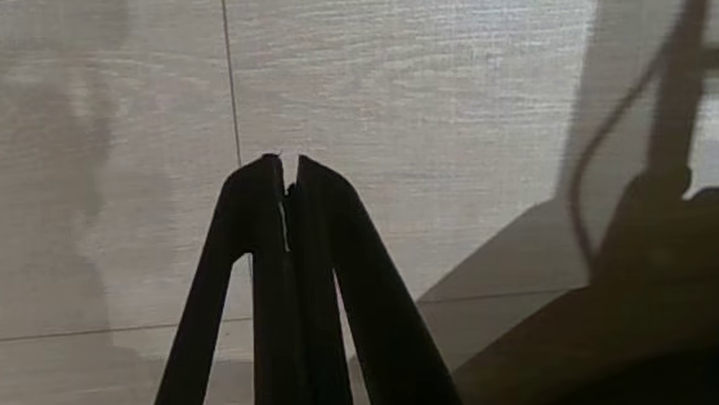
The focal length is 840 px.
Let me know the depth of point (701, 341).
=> In this image, the depth of point (701, 341) is roughly 21.1 inches.
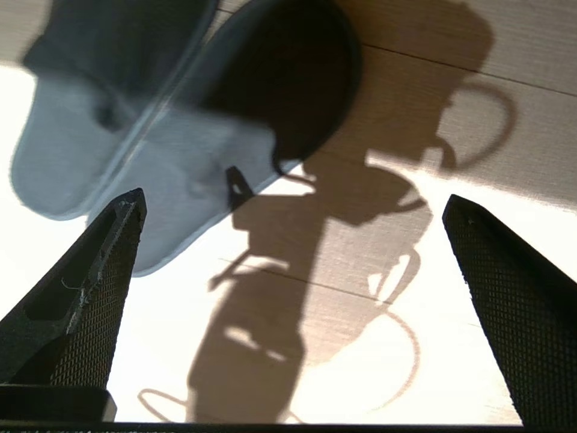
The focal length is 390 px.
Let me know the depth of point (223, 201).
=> In this image, the depth of point (223, 201) is roughly 12.6 inches.
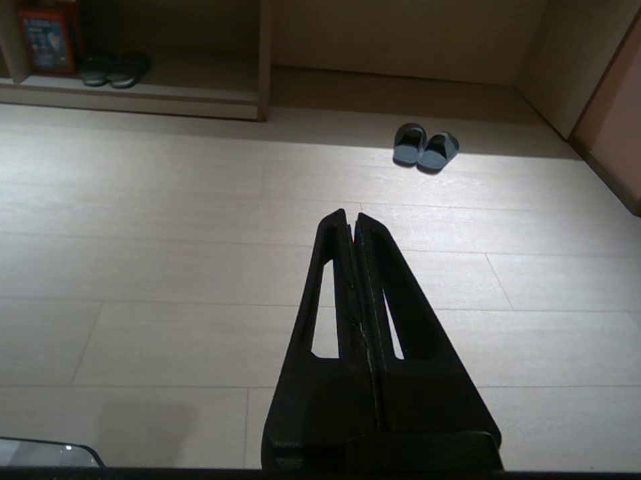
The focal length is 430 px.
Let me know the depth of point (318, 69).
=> In this image, the depth of point (318, 69) is roughly 77.6 inches.
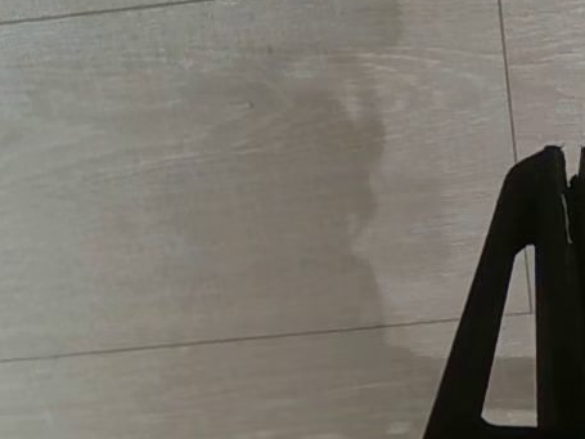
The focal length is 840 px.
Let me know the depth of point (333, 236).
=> In this image, the depth of point (333, 236) is roughly 18.9 inches.
